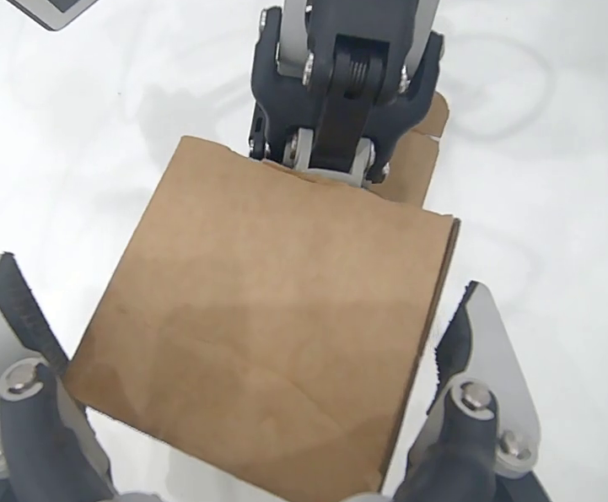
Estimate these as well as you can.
[request] Say which is nearer to the lens: the carton at 264,319 or pixel 106,213. Tell me briefly.
[reply] The carton at 264,319 is closest.
[request] Distance from camera to pixel 162,6: does it exceed 100 mm?
[reply] yep
[request] Does pixel 194,236 fall at a range of less than 60 mm from the camera?
[reply] nope
[request] How much distance separates the camera from pixel 65,53? Tell me briefly.
[reply] Roughly 239 mm from the viewpoint.
[request] Which one is more in the foreground, pixel 433,254 or pixel 60,259? Tell me briefly.
[reply] It's pixel 433,254.
[request] Let me know whether pixel 340,79 is farther from the camera than 60 mm.
[reply] yep
